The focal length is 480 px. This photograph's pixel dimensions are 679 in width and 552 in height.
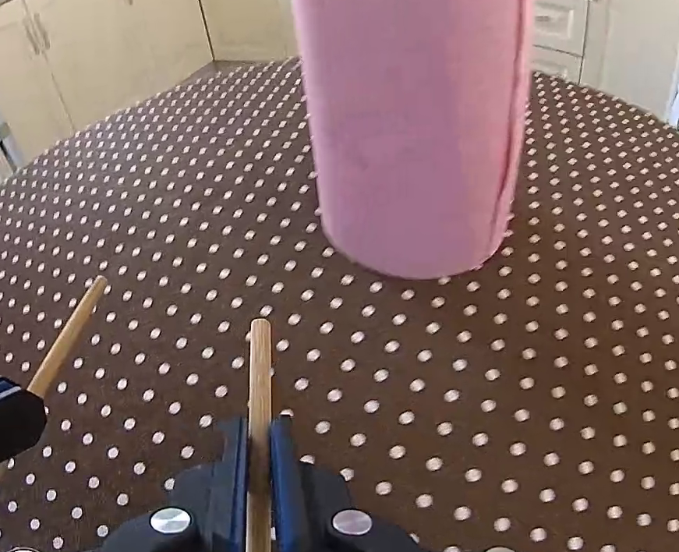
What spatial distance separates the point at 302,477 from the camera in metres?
0.082

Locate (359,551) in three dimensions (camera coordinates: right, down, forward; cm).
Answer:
(0.5, 4.3, 6.7)

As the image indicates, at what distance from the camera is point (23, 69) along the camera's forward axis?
1137 millimetres

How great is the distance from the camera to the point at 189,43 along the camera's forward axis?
1784 millimetres

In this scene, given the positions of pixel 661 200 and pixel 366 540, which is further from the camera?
pixel 661 200

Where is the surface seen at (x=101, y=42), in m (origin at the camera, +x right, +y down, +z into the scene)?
(-0.780, -0.832, 1.378)

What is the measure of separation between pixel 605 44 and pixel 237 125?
1.506 m

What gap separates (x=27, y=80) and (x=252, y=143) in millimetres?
1374

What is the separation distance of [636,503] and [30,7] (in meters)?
1.647

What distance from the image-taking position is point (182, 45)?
175.1 cm

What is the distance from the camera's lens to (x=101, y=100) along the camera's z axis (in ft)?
4.843

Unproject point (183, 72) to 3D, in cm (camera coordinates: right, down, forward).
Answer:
(-61.9, -86.8, 181.7)

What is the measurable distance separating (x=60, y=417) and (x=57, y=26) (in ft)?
5.089

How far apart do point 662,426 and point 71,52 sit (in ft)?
5.561

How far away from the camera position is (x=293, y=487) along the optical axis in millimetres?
78

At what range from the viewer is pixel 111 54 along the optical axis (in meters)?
1.442

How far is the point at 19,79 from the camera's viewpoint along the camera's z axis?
113.5 cm

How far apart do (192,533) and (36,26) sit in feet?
5.244

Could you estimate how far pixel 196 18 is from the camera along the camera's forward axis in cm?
176.5

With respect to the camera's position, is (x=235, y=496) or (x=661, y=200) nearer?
(x=235, y=496)
